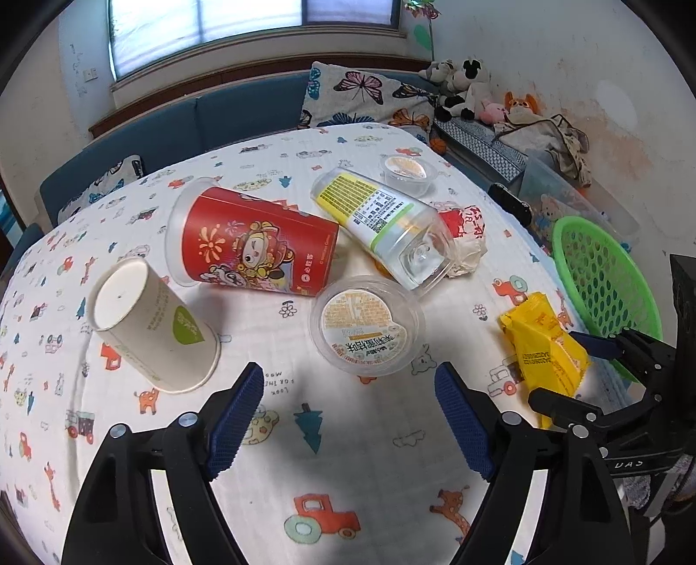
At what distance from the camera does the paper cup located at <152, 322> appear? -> 114 millimeters.
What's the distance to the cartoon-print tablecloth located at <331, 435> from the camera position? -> 148 millimeters.
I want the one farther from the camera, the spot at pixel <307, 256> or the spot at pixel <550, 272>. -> The spot at pixel <550, 272>.
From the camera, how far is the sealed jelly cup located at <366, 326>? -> 170 millimeters.
